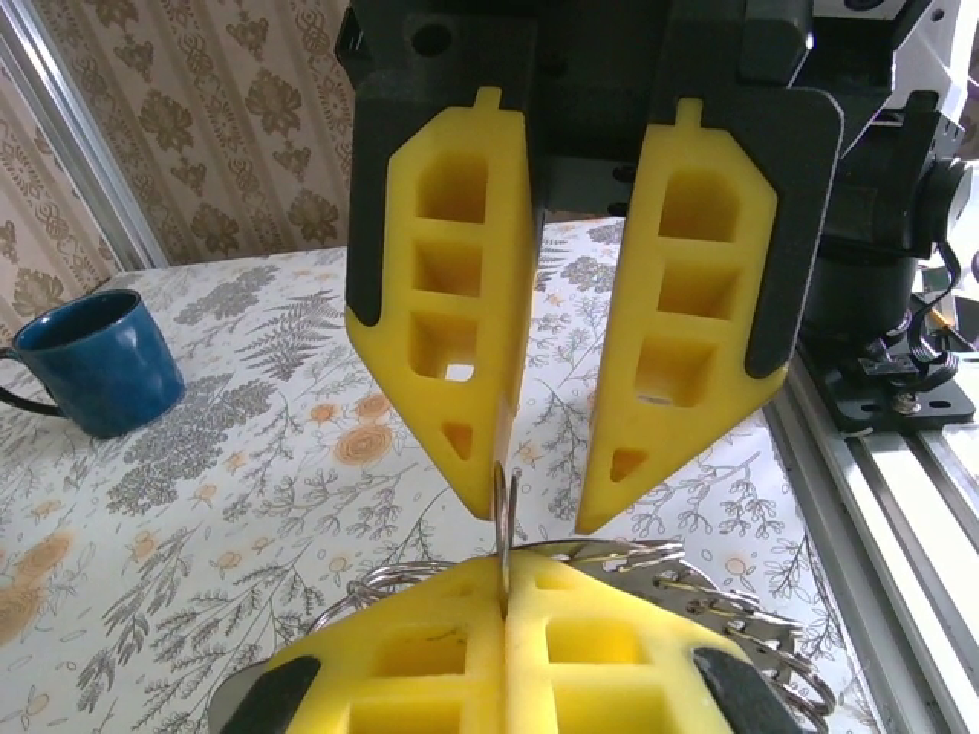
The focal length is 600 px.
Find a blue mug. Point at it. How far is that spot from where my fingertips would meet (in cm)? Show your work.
Where the fingertips would meet: at (506, 586), depth ≈ 9.4 cm
Blue mug: at (97, 352), depth ≈ 41.3 cm
Ahead = object depth - fingertip depth = 41.3 - 9.4 = 31.9 cm
Right of the fingertips ≈ -28.0 cm
Down from the fingertips ≈ -4.5 cm
Total distance = sqrt(ahead^2 + right^2 + down^2) = sqrt(31.9^2 + (-28.0)^2 + (-4.5)^2) = 42.7 cm
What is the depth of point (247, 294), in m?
0.635
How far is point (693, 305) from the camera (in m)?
0.094
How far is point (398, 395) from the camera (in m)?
0.094
